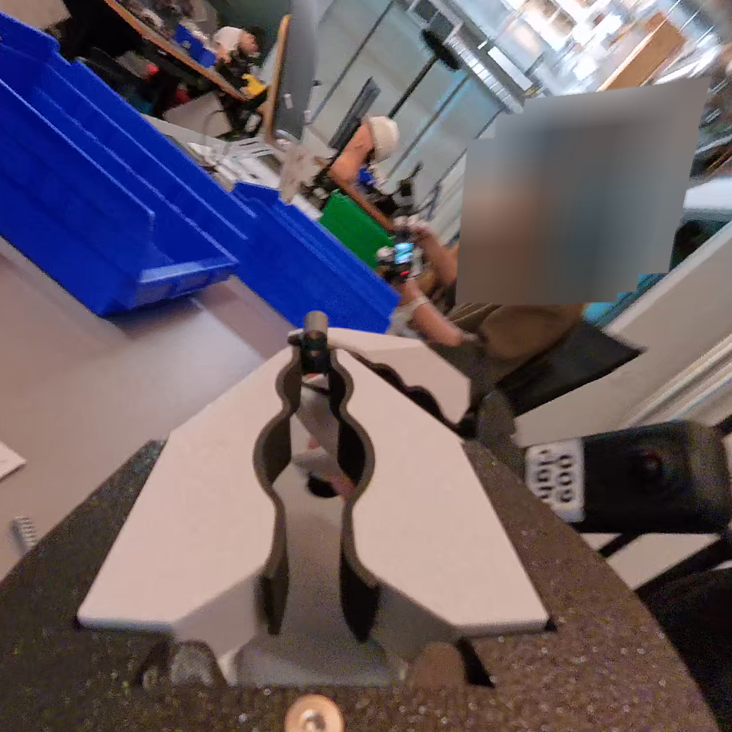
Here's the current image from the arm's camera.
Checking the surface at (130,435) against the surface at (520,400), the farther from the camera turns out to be the surface at (520,400).
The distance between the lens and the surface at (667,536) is 229.5cm.
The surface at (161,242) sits 52.9cm from the camera.
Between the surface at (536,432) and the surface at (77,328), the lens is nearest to the surface at (77,328).
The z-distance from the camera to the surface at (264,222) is 63.5cm.
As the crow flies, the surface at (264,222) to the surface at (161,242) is 15.2cm.
